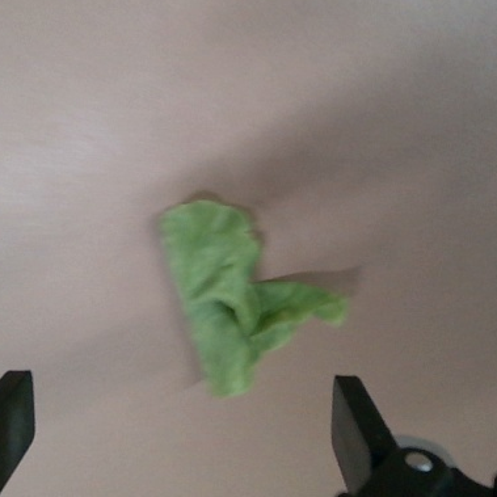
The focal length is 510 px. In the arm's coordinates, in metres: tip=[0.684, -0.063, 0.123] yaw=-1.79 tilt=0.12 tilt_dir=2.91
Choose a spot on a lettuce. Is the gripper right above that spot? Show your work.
Lettuce: at (231, 300)
Spot straight below the gripper: (197, 284)
Offset right in the image ~ 0.017 m
Offset up in the image ~ -0.009 m
Image right, in the arm's axes = (cos(yaw), sin(yaw)) = (cos(-1.79), sin(-1.79)) = (-0.217, -0.976)
Image up, in the arm's axes = (-sin(yaw), cos(yaw)) = (0.976, -0.217)
Move = offset right * image right + offset up * image up = 0.017 * (-0.217, -0.976) + (-0.009) * (0.976, -0.217) = (-0.012, -0.015) m
Goal = tip + move = (0.684, -0.063) + (-0.012, -0.015) = (0.672, -0.078) m
Length of the move = sqrt((-0.012)**2 + (-0.015)**2) = 0.019 m
Lined up (within 0.02 m)? 0.019 < 0.02, so yes
